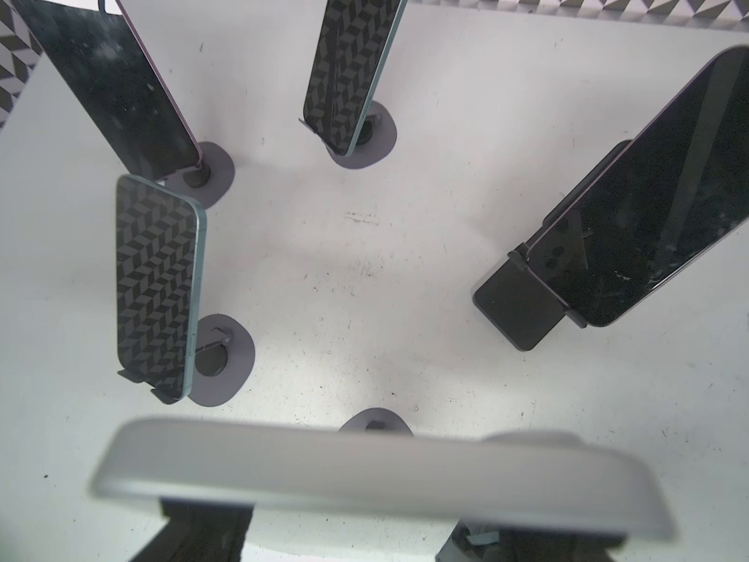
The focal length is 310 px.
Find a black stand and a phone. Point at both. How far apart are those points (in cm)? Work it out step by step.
Black stand: pixel (518, 305), depth: about 30.4 cm
Phone: pixel (359, 24), depth: about 25.1 cm
Offset in the image plane: about 26.3 cm
Depth offset = 30.4 - 25.1 = 5.3 cm
Total distance = sqrt(offset in the image plane^2 + depth offset^2) = sqrt(26.3^2 + 5.3^2) = 26.8 cm
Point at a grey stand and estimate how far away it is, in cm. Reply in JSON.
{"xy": [225, 346], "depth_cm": 32.9}
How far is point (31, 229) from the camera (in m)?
0.393
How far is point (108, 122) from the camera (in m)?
0.280
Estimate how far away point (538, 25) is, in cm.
38.6
